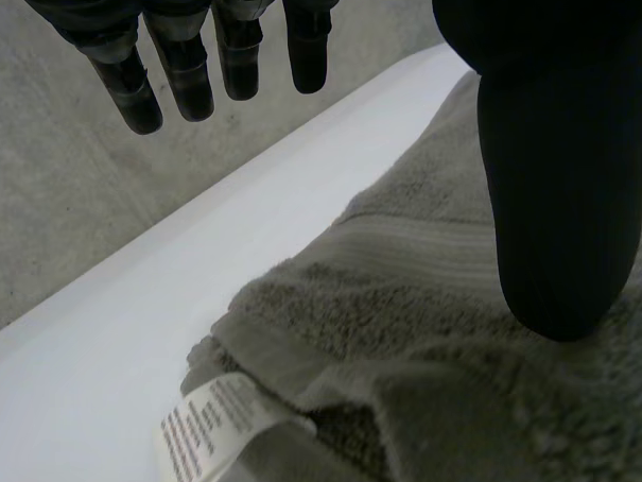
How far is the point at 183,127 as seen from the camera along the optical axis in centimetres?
66.6

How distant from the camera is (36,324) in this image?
1.621 ft

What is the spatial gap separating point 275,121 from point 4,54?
394 mm

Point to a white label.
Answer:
[210,426]

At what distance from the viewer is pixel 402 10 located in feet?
2.980

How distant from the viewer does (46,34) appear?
0.554 meters

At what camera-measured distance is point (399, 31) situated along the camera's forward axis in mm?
911

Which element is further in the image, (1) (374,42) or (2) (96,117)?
(1) (374,42)

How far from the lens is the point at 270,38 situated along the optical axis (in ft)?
2.414

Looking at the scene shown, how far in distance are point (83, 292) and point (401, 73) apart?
0.623m

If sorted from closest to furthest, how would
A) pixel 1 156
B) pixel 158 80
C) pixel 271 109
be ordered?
1. pixel 1 156
2. pixel 158 80
3. pixel 271 109

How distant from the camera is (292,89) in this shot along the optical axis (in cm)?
77.3

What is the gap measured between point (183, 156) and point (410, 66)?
17.91 inches

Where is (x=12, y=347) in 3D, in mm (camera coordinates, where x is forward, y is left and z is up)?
(460, 344, -119)

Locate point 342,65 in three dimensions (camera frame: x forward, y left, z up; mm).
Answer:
(832, -42, 351)

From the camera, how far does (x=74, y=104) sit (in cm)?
57.9

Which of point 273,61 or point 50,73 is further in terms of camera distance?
point 273,61

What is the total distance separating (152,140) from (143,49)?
0.133 meters
